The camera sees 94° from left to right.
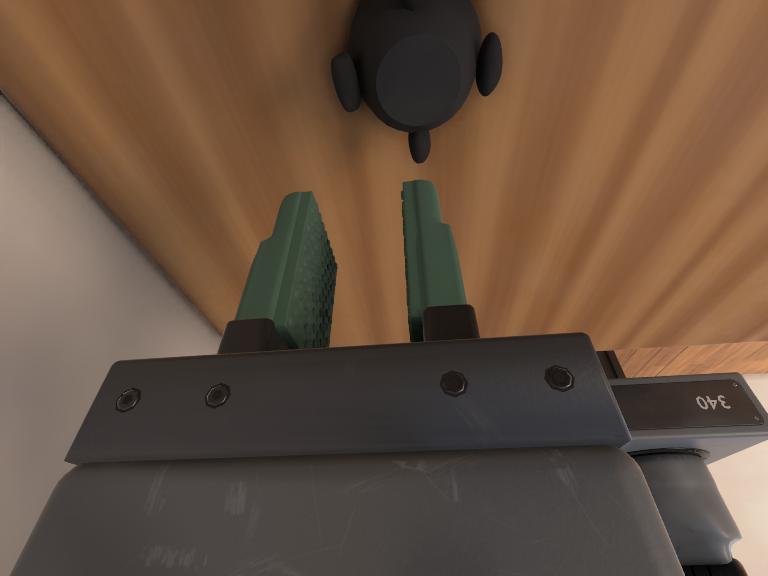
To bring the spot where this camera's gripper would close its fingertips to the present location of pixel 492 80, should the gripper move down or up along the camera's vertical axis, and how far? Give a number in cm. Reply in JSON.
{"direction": "up", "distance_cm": 5.9}

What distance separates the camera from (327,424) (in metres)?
0.06

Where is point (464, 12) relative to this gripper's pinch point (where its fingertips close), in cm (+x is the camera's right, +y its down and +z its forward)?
(3.6, -7.9, 0.1)

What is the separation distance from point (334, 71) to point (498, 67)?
0.06 m

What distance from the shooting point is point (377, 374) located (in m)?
0.07

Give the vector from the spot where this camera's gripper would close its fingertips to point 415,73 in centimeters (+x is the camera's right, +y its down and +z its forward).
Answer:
(1.8, -5.8, 0.3)

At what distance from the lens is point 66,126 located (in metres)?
0.18

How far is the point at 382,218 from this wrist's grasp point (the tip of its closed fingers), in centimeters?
10.5

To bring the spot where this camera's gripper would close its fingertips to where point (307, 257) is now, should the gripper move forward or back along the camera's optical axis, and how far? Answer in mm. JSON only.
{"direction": "back", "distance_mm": 25}

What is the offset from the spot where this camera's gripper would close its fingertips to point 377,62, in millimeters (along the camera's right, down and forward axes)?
(4, -61, 1)

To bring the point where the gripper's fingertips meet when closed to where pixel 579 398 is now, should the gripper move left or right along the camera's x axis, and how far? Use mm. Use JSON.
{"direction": "right", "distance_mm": 38}

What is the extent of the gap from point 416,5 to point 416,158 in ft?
0.19

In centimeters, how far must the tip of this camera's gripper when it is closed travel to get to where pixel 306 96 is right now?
8.9

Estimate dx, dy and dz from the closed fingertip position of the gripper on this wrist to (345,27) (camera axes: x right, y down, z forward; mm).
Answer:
(-10, -89, 22)

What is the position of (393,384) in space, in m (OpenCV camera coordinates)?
(0.002, 0.017, 0.064)

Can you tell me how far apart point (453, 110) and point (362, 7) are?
0.05 metres

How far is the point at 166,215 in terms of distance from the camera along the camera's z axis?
0.751 feet

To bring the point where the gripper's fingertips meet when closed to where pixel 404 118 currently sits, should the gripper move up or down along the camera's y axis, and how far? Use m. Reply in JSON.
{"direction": "up", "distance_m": 0.047}

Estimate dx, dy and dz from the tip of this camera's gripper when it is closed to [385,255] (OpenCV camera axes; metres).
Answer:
(0.008, -0.002, 0.129)

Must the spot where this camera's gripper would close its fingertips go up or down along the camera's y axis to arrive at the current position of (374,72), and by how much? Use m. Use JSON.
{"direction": "up", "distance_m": 0.059}
